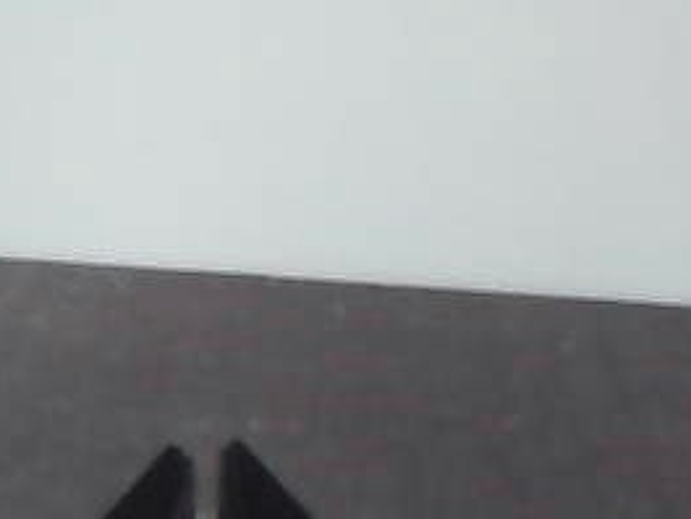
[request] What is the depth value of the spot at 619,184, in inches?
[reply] That's 29.4 inches.
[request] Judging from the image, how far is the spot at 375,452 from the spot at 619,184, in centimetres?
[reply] About 26.3 centimetres apart.
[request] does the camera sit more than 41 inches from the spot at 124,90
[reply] No.
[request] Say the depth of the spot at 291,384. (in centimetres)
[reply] Depth: 63.9 centimetres.
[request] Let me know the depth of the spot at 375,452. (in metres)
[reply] It's 0.584 metres away.
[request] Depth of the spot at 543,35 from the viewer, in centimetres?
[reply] I'd estimate 71.0 centimetres.
